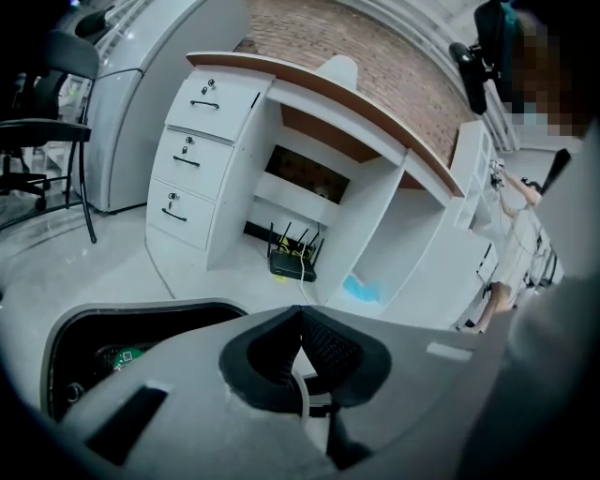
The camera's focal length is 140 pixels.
**Question:** i need the depth for the black router near 292,266
I need it in mm. Answer in a sentence. If something is missing from the image, reply 'not visible'.
**Answer:** It's about 730 millimeters away.

**Question:** I'm trying to tell which is farther from the camera, point 405,182 or point 359,236. Tell me briefly.
**Answer:** Looks like point 405,182.

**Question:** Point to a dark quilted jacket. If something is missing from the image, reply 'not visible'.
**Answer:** not visible

